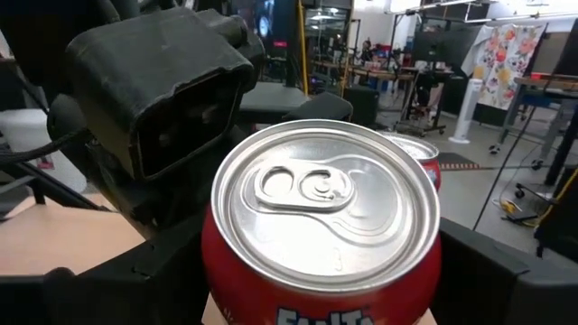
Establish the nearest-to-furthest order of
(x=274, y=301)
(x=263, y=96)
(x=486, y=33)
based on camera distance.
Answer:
1. (x=274, y=301)
2. (x=263, y=96)
3. (x=486, y=33)

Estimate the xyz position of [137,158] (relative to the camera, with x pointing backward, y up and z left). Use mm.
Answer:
(-101, 2, 52)

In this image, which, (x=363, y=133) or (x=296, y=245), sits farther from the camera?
(x=363, y=133)

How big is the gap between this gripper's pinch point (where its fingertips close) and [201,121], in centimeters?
5.6

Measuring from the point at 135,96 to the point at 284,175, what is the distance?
5.0 cm

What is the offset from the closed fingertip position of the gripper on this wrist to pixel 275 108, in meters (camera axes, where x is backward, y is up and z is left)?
(-0.846, 0.195, 0.051)

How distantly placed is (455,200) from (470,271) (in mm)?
2685

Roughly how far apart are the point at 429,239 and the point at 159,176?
0.097 m

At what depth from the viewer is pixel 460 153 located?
3.383m

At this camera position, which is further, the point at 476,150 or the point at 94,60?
the point at 476,150

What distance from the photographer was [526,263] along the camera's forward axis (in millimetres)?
62

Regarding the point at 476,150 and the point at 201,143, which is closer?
the point at 201,143

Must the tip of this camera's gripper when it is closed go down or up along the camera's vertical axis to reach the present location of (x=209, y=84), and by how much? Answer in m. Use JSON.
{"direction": "up", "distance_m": 0.046}

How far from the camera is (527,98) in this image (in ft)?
10.315

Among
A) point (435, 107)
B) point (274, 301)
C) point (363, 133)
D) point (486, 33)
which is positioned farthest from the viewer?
point (435, 107)

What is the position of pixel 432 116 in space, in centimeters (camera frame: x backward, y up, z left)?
(-405.6, 65.6, -201.9)

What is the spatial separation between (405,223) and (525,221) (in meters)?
2.692

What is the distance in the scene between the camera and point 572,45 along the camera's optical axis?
211.6cm

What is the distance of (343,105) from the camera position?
0.541 feet

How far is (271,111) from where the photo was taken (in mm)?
946

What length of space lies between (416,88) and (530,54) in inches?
46.31

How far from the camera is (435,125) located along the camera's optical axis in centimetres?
384.9

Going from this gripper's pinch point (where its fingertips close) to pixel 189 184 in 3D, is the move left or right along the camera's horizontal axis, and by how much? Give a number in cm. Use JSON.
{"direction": "left", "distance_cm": 5.2}

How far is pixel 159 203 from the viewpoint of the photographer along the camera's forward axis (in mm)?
122

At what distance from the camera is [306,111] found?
0.158 meters

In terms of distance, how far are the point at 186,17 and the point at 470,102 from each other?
4.168 m

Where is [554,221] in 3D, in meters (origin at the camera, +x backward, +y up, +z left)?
(-1.763, -0.357, -1.625)
